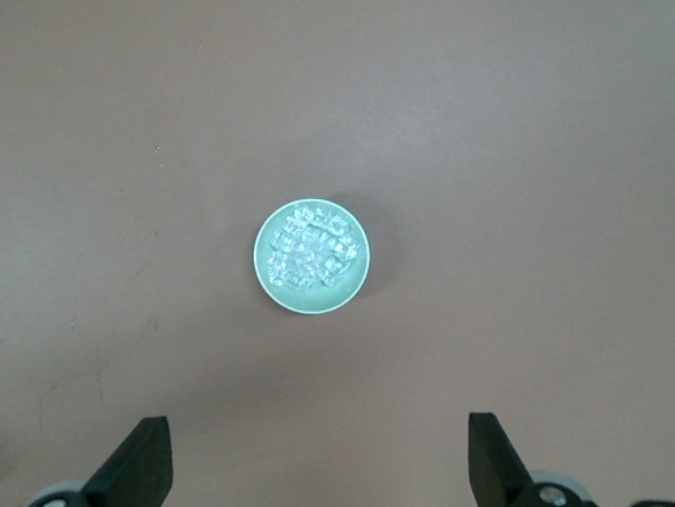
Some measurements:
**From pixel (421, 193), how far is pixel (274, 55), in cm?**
24.7 cm or so.

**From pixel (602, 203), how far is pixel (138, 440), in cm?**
63.6 cm or so.

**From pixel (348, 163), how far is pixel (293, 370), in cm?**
27.1 cm or so.

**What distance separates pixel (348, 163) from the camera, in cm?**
That's 62.5 cm.

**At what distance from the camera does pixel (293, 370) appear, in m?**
Close to 0.655 m.

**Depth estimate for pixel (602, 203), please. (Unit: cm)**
It's about 62.5 cm away.

